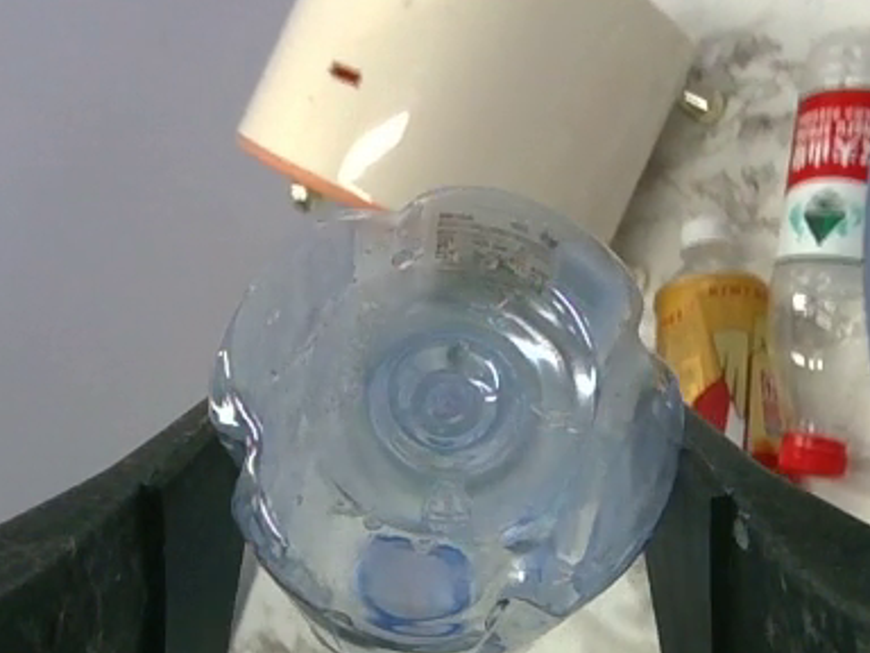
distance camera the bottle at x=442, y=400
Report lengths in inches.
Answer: 4.7
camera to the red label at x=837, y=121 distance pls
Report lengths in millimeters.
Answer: 487
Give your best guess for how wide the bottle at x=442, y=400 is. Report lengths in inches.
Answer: 2.2
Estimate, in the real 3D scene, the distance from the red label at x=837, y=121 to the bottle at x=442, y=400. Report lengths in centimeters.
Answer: 41.9
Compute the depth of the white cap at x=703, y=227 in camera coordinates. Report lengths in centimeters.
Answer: 56.5
